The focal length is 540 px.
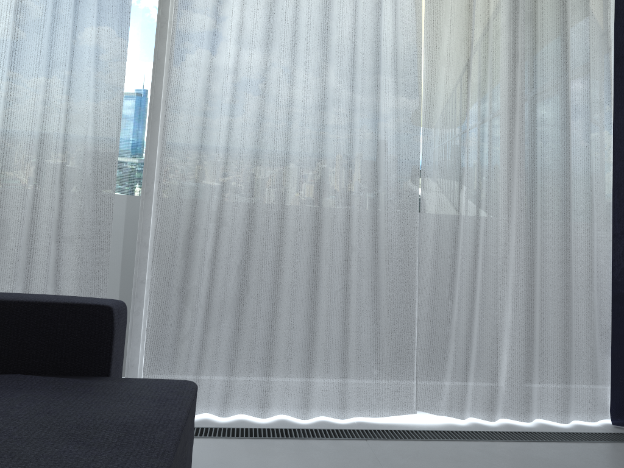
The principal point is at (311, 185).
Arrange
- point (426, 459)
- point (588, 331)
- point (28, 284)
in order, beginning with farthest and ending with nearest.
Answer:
point (588, 331), point (28, 284), point (426, 459)

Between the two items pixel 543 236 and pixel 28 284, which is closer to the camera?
pixel 28 284

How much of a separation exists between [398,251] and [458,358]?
522 mm

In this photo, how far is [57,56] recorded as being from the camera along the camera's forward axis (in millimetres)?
2290

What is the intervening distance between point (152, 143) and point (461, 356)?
162 centimetres

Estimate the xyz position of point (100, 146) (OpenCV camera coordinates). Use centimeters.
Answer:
(-89, -17, 226)

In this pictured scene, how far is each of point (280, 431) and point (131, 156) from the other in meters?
1.30

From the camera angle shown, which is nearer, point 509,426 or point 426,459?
point 426,459

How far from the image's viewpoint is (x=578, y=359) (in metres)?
2.38

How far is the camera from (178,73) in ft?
7.47

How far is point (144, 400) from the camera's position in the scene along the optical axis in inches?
51.4

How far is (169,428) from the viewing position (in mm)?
1137

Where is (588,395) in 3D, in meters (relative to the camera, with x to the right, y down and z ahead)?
(1.21, 0.91, 2.34)

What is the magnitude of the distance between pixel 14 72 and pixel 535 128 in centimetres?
226

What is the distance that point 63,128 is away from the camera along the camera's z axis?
2.22 m

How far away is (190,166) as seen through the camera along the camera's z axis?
2262 millimetres

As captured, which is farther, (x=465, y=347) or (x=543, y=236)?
(x=543, y=236)

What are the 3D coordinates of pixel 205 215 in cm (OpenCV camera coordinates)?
(-45, 12, 225)

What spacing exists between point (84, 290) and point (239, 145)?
2.86 feet

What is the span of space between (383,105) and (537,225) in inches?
34.1

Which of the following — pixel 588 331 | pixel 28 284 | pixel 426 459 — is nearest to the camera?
pixel 426 459

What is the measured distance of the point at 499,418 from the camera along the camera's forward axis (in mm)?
2299

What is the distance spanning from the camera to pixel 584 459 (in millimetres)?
1915
